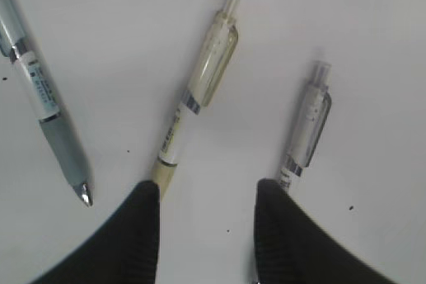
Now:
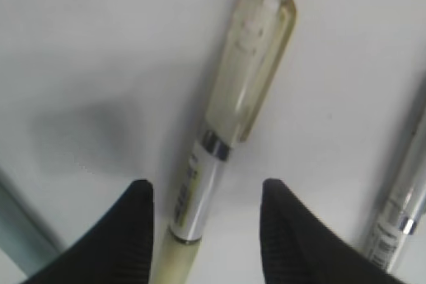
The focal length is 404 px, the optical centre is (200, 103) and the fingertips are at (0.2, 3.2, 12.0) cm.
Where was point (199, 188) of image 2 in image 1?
[180, 128]
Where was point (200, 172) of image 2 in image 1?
[181, 118]
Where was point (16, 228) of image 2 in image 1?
[68, 145]
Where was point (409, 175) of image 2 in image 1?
[297, 137]
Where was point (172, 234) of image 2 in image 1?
[160, 159]
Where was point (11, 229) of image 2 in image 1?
[65, 145]
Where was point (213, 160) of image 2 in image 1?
[189, 112]
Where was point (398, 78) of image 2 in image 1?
[290, 80]
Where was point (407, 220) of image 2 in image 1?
[296, 166]
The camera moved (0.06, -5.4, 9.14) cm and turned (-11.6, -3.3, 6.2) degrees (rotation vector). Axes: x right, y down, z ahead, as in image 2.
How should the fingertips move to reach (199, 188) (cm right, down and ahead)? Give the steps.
Match in image 1: (180, 128)
Lens distortion: small
With the camera's turn undone = (180, 128) rotated by (11.6, 3.3, -6.2) degrees = (202, 47)
Shift in y = 47 - 188 = -141 px
Pixels from centre = 47 - 103 = -56 px
Depth = (focal length * move down - pixels from centre * move ahead) / shift = (404 * (-5.4) - (-56) * 9.14) / (-141) = (-2181.6 - (-511.84)) / (-141) = -1669.76 / (-141) = 11.8 cm
Right of the camera = (x - centre x) * depth / focal length = (199 - 200) * 11.8 / 404 = 0.0 cm
Down from the camera = (y - centre y) * depth / focal length = (188 - 103) * 11.8 / 404 = 2.5 cm
Offset = (right, down, depth) - fingertips = (0.0, 2.5, 11.8) - (0.2, 3.2, 12.0) = (-0.2, -0.7, -0.2) cm
Between the fingers? yes
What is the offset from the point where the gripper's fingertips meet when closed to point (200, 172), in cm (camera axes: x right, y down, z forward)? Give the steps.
Match in image 1: (181, 118)
Lens distortion: small
With the camera's turn undone = (181, 118) rotated by (11.6, 3.3, -6.2) degrees = (202, 36)
Shift in y = 36 - 172 = -136 px
Pixels from centre = 36 - 103 = -67 px
Depth = (focal length * move down - pixels from centre * move ahead) / shift = (404 * (-5.4) - (-67) * 9.14) / (-136) = (-2181.6 - (-612.38)) / (-136) = -1569.22 / (-136) = 11.5 cm
Right of the camera = (x - centre x) * depth / focal length = (200 - 200) * 11.5 / 404 = 0.0 cm
Down from the camera = (y - centre y) * depth / focal length = (172 - 103) * 11.5 / 404 = 2.0 cm
Offset = (right, down, depth) - fingertips = (0.0, 2.0, 11.5) - (0.2, 3.2, 12.0) = (-0.2, -1.2, -0.5) cm
Between the fingers? maybe
